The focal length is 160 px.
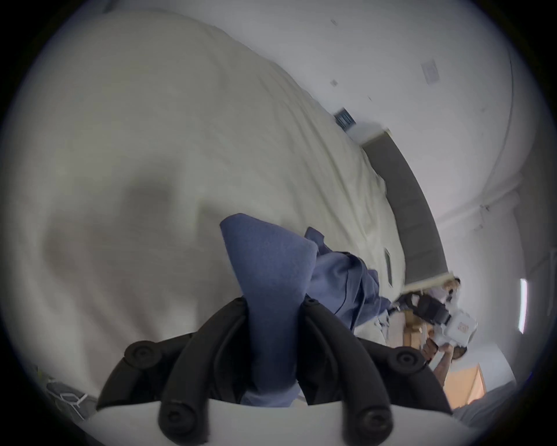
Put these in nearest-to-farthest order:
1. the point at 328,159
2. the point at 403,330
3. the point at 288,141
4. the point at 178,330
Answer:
the point at 178,330 → the point at 288,141 → the point at 328,159 → the point at 403,330

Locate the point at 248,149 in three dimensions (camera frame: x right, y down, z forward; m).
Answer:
(-0.044, -0.107, 0.218)

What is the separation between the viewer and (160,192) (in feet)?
0.396

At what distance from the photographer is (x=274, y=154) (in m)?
0.257

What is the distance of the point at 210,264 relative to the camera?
0.137 metres

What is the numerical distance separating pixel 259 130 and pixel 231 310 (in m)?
0.271

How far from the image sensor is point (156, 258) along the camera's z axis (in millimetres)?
105

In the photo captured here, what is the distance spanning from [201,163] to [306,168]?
220mm

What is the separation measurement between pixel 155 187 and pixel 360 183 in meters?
0.685

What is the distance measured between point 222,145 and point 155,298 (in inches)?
7.23

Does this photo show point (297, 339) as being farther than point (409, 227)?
No

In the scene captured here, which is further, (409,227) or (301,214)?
(409,227)

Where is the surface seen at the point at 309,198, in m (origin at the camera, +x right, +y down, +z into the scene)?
(0.056, -0.046, 0.292)

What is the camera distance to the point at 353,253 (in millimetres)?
357

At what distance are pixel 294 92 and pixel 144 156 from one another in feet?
2.130

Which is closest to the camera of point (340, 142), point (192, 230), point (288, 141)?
point (192, 230)

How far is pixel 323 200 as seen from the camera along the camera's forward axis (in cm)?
32.7

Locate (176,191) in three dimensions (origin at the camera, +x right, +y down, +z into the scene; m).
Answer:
(-0.095, -0.030, 0.132)

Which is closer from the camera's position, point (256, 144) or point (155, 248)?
point (155, 248)

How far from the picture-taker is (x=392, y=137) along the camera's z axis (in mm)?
1058

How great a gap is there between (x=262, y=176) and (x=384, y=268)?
58.9 centimetres

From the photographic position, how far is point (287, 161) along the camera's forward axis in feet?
0.913

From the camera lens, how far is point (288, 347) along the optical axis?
0.250 ft
